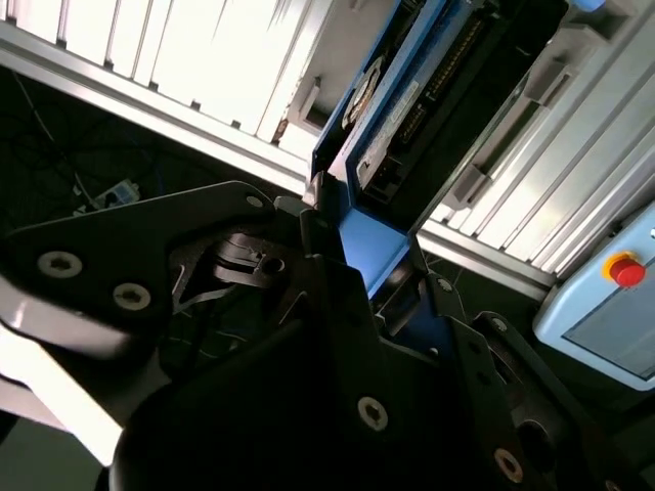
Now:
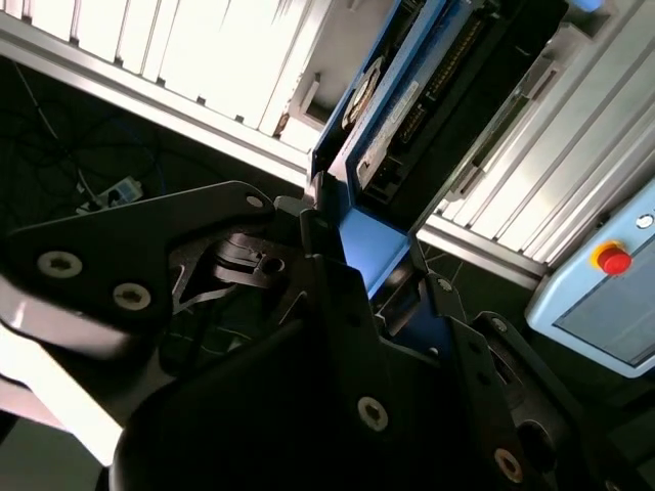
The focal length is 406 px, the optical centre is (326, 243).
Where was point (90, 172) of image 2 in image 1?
[87, 174]
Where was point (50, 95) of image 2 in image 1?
[46, 97]
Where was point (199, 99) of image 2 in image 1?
[193, 104]
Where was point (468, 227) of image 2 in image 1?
[474, 236]
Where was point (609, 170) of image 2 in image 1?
[622, 178]
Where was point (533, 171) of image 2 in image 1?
[542, 179]
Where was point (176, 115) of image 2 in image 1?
[170, 120]
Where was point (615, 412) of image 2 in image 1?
[618, 416]
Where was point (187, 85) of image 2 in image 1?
[181, 90]
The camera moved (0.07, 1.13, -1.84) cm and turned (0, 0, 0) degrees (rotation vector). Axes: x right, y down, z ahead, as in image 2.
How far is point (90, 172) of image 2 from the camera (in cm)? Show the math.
In image 1: (87, 174)
Lens distortion: small
With the camera's turn undone = (87, 174) rotated by (0, 0, 0) degrees = (87, 174)
Disparity in x = 87 − 90 = -3 px, too small to triangulate
Depth by eye ≈ 130.0 cm
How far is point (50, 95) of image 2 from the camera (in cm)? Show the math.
In image 1: (46, 97)
Lens distortion: small
With the camera's turn undone = (46, 97) rotated by (0, 0, 0) degrees = (46, 97)
Disparity in x = 46 − 50 = -4 px, too small to triangulate
Depth by eye ≈ 118.3 cm
